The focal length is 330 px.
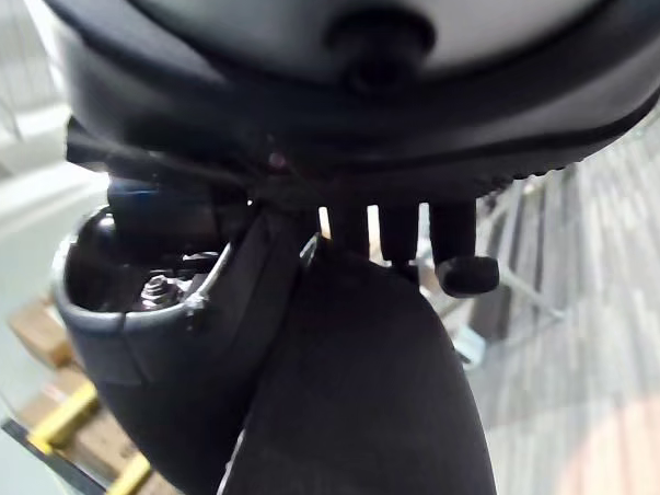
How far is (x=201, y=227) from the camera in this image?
64 mm

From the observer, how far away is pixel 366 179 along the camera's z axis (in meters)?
0.065

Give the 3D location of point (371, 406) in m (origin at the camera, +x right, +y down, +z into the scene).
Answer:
(0.008, 0.032, 0.066)

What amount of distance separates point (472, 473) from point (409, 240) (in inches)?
2.89

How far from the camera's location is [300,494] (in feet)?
0.201

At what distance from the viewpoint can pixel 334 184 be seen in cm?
6.6

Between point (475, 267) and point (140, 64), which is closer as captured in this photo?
point (140, 64)

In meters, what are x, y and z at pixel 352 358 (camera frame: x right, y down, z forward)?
(0.005, 0.025, 0.072)

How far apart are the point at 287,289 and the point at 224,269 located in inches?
0.75

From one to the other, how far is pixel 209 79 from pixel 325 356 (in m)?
0.055

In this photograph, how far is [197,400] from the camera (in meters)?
0.062

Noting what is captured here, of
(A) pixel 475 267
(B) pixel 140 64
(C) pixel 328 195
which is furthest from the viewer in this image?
(A) pixel 475 267

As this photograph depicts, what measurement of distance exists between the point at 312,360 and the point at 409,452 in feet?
0.095

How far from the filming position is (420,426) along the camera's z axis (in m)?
0.071

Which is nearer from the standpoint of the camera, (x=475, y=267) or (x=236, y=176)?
(x=236, y=176)

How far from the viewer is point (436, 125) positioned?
55mm

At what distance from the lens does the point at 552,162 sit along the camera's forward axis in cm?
6.5

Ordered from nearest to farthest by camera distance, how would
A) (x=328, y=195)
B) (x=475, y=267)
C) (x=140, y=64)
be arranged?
(x=140, y=64) → (x=328, y=195) → (x=475, y=267)

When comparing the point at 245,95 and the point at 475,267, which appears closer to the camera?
the point at 245,95

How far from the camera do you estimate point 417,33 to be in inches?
1.81

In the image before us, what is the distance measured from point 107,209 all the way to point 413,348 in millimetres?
74

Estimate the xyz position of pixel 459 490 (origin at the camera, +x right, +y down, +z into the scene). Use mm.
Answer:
(29, 54, 72)

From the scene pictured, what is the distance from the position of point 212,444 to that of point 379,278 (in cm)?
5.6
